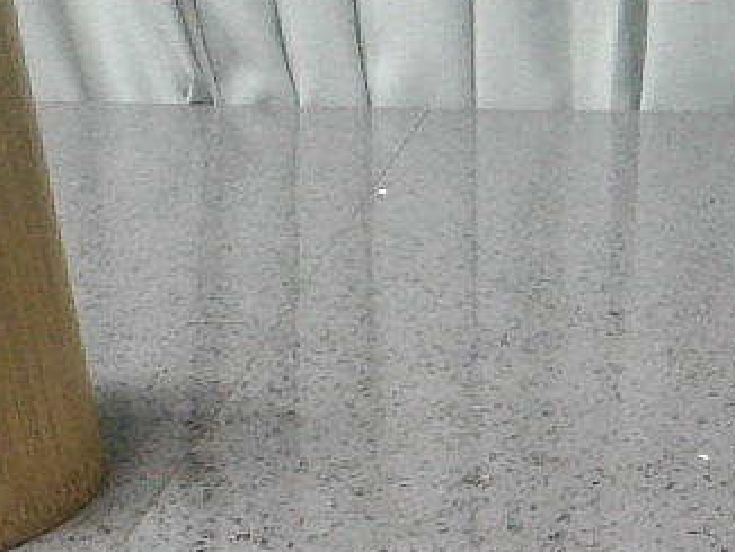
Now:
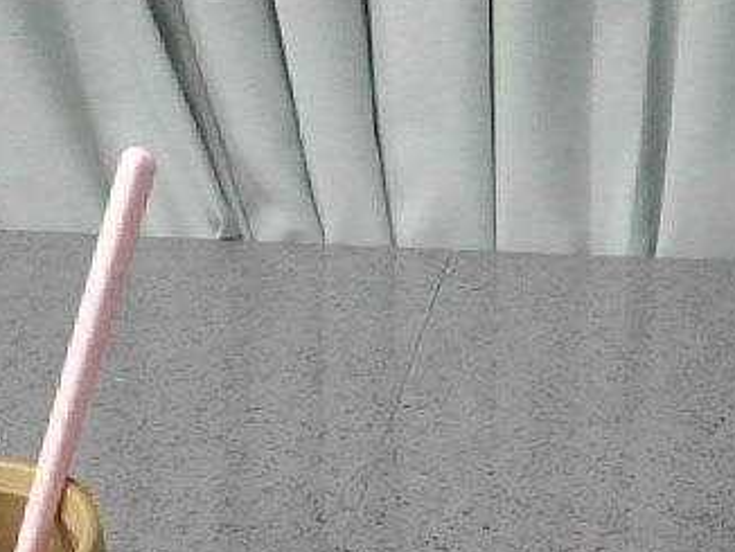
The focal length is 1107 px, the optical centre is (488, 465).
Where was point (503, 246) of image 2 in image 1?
[483, 102]
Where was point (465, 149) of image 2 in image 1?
out of view
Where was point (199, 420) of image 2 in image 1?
[158, 205]
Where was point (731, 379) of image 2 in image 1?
[721, 178]
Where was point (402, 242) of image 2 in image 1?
[378, 101]
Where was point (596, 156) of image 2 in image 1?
[577, 4]
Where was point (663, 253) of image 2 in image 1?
[648, 106]
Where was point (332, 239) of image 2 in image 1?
[306, 101]
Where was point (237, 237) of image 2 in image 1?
[207, 100]
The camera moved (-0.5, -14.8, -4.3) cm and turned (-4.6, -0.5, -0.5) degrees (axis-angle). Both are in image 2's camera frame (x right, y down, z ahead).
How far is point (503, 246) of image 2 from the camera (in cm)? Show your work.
Same point in image 1: (483, 102)
Lens distortion: small
Corrected for the turn = (483, 102) rotated by (4.6, 0.5, 0.5) degrees = (496, 1)
Disparity in y = 1 - 246 = -245 px
Pixels from centre = 1 - 465 = -464 px
Depth = (focal length * move down - pixels from centre * move ahead) / disparity = (1107 * (-14.8) - (-464) * (-4.3)) / (-245) = (-16383.6 - 1995.2) / (-245) = -18378.8 / (-245) = 75.0 cm
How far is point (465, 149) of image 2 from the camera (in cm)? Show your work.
Same point in image 1: out of view, so can't triangulate
Estimated depth ~ 72.4 cm
